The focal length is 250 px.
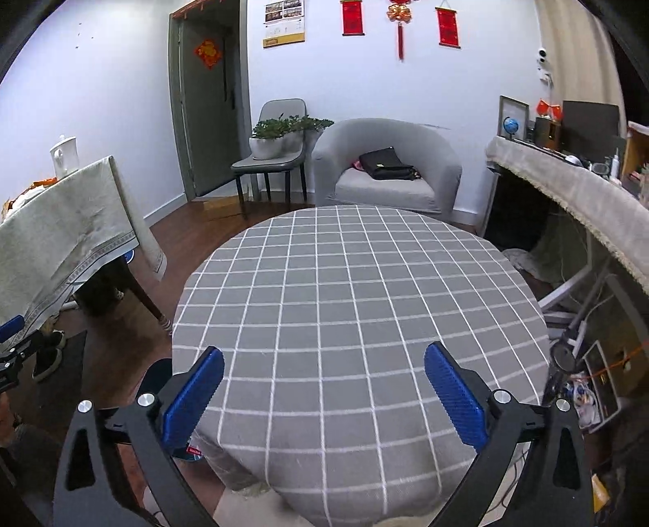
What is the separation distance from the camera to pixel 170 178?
1.959m

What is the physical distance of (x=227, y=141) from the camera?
2496mm

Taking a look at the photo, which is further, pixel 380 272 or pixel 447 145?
pixel 447 145

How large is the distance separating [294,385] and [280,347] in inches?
1.71

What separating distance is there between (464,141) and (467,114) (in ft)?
0.647

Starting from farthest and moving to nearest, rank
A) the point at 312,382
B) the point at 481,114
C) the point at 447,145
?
the point at 481,114 > the point at 447,145 > the point at 312,382

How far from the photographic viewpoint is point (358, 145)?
1.404 metres

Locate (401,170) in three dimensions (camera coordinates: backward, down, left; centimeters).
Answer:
(-121.8, -49.1, -40.3)

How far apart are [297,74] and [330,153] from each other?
2.987ft

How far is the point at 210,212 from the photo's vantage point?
1.776 metres

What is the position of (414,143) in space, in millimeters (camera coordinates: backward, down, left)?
(-1293, -716, -531)

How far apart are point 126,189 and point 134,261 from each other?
3.621ft

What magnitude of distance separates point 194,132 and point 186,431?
269.0 centimetres

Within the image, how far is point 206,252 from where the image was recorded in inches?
54.30

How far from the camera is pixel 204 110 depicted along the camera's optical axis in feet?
6.630

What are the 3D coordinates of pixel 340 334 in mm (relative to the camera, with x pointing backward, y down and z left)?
(-239, 69, -16)

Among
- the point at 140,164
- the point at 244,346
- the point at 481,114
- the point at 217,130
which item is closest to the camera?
the point at 244,346

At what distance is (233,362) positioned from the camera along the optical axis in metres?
0.210

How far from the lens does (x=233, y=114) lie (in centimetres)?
245.1

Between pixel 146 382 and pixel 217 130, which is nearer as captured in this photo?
pixel 146 382

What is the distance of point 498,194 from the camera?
1.206 metres

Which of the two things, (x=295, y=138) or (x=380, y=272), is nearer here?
(x=380, y=272)

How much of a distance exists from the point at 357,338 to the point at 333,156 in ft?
3.331
